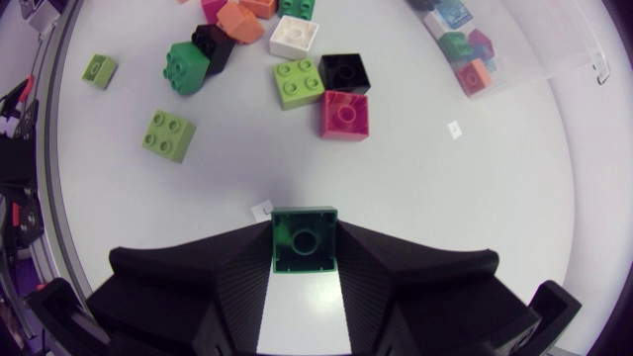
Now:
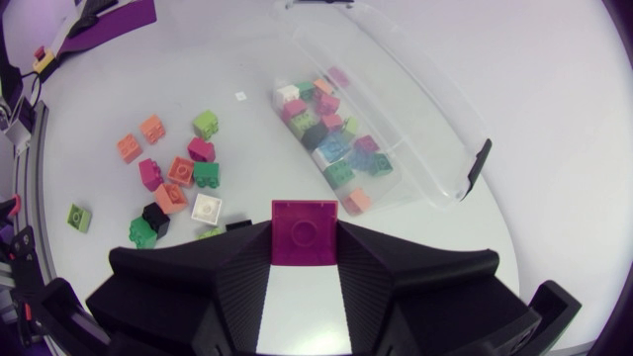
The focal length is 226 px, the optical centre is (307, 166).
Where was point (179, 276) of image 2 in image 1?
on the gripper
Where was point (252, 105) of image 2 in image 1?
out of view
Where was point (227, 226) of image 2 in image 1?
[325, 58]
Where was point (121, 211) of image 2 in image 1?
[160, 51]
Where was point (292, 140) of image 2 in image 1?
[398, 1]
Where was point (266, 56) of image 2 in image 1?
out of view
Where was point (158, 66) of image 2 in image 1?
out of view
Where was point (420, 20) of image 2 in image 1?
out of view
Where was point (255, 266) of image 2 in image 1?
on the gripper
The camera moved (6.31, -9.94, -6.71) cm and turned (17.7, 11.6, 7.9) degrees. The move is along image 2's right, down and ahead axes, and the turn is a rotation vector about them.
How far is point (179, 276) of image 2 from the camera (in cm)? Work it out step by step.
Same point in image 1: it moves with the camera, so can't triangulate
Depth by eye ≈ 3.7 cm
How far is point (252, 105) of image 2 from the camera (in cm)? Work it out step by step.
Same point in image 1: out of view, so can't triangulate
Depth by eye ≈ 35.2 cm
